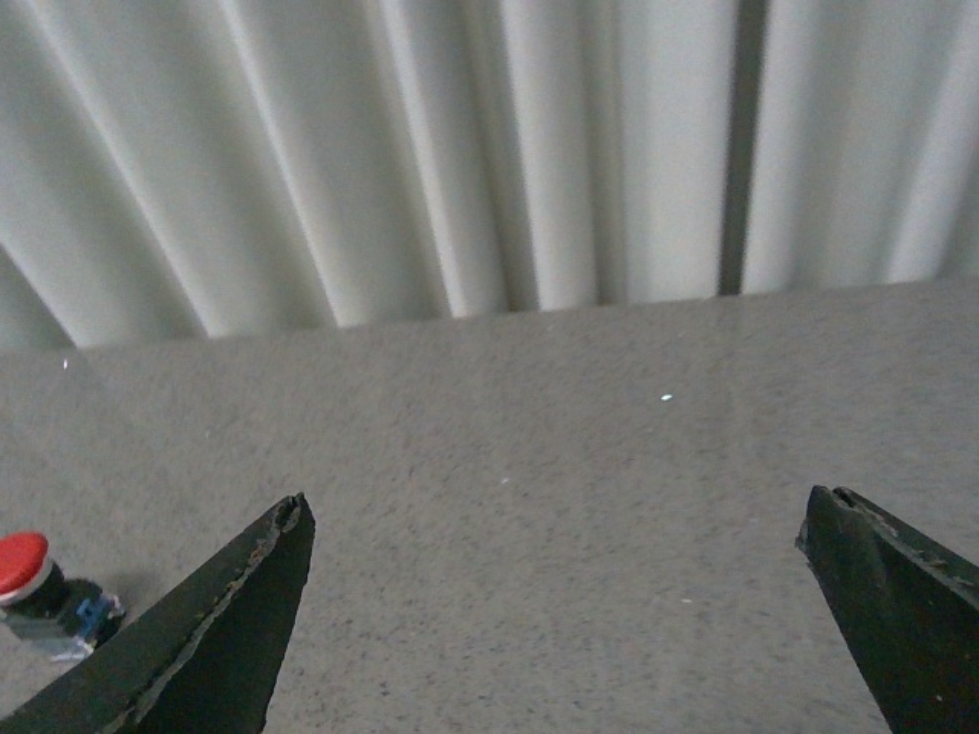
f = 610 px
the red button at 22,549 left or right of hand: left
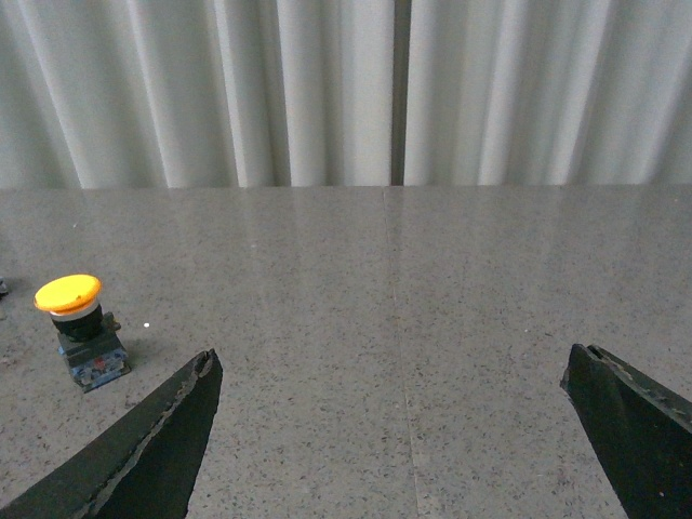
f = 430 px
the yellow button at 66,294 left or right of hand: left
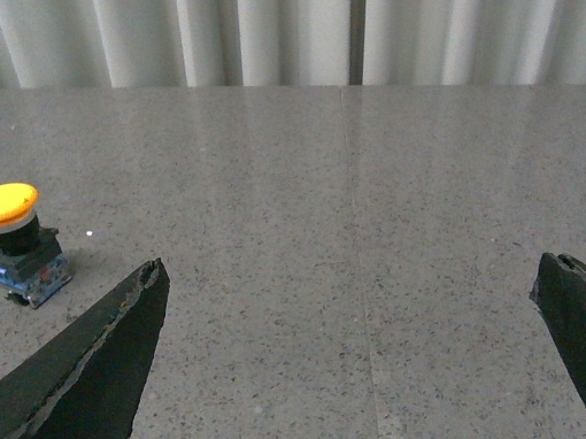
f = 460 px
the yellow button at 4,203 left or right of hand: left
